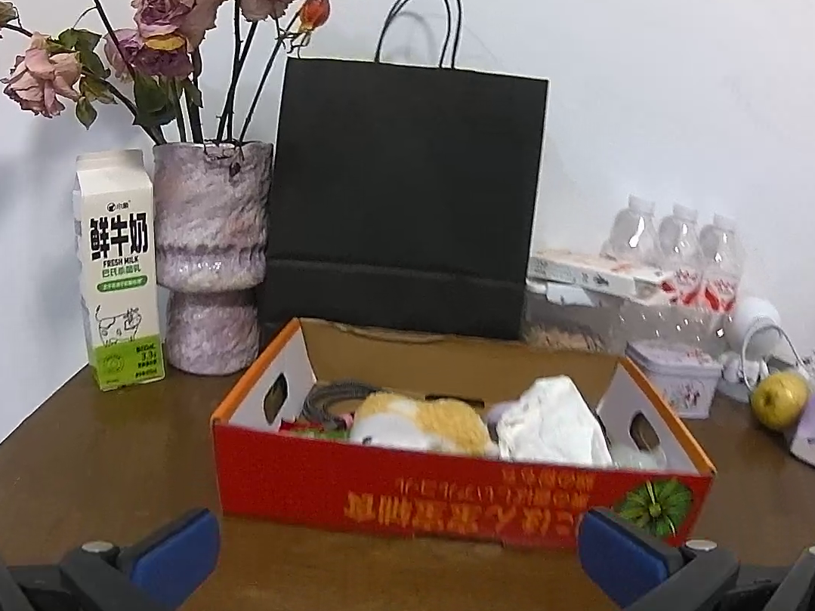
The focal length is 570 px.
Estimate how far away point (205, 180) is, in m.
0.483
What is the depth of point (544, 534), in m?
0.345
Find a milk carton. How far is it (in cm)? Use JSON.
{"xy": [120, 270], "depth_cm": 48.3}
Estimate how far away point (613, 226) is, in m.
0.629
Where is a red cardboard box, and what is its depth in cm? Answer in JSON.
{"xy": [447, 492], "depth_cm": 33.6}
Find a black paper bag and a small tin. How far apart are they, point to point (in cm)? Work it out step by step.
Black paper bag: at (402, 202), depth ~ 51.2 cm
Small tin: at (674, 376), depth ~ 55.4 cm
Difference in the image plane ~ 33.4 cm
Depth difference = 55.4 - 51.2 = 4.2 cm
Straight-line distance = sqrt(difference in the image plane**2 + depth difference**2) = sqrt(33.4**2 + 4.2**2) = 33.7 cm
